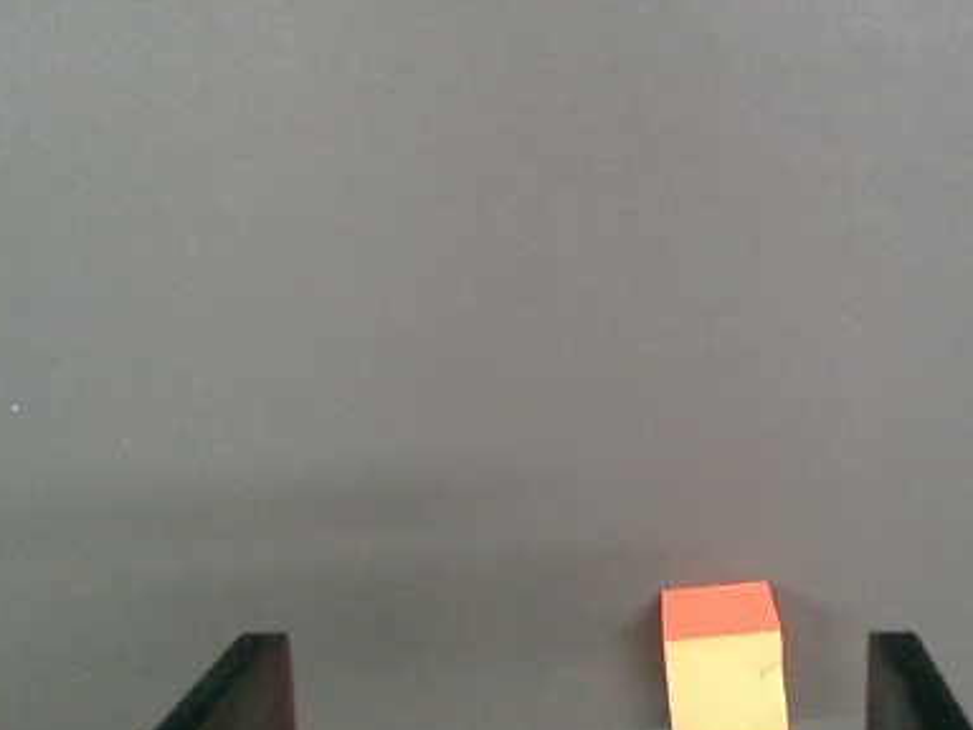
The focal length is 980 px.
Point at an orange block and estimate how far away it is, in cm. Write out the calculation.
Location: (723, 632)
Edge pixels: (668, 671), (781, 661)
Apparent size = √((781 − 668)² + (671 − 661)²) = 113 px
True size ≈ 5.9 cm
Distance from the camera = focal length × true size / apparent size = 980 × 5.9 / 113 = 51.2 cm
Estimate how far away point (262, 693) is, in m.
0.141
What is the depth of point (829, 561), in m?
0.555
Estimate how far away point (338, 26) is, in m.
0.513
